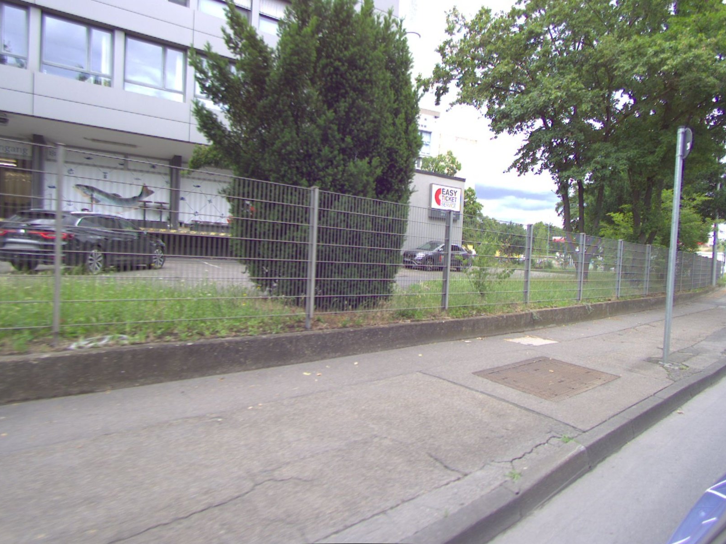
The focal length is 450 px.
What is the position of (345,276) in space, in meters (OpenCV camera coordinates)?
(-0.22, 0.05, 5.60)

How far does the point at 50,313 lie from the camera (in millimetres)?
4069

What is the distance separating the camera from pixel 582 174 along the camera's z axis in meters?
13.0

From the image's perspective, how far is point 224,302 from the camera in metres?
5.48

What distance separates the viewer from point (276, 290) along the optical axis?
5904 millimetres

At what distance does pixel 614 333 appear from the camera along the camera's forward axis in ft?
28.0

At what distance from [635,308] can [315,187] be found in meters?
10.7

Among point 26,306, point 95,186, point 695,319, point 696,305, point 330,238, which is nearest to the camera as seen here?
point 26,306

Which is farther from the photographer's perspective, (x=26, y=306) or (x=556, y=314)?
(x=556, y=314)

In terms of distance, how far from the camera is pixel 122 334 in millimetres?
4069

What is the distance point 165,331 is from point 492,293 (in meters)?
6.54

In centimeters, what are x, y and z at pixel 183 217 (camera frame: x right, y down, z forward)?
(-170, -50, 427)

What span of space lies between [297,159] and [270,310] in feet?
6.13

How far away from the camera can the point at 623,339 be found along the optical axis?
25.8 feet

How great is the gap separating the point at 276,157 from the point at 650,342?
272 inches

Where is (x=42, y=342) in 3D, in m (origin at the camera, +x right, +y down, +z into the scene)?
(-2.64, 0.56, 3.70)

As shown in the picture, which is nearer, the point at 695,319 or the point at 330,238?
the point at 330,238

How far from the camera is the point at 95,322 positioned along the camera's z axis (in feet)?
13.4

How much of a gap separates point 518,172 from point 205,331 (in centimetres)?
1284

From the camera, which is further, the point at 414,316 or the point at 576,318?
the point at 576,318

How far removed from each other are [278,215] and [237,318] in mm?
1614

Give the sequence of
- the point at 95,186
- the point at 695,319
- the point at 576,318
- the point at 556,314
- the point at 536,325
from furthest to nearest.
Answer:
1. the point at 95,186
2. the point at 695,319
3. the point at 576,318
4. the point at 556,314
5. the point at 536,325

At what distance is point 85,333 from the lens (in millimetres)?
4020
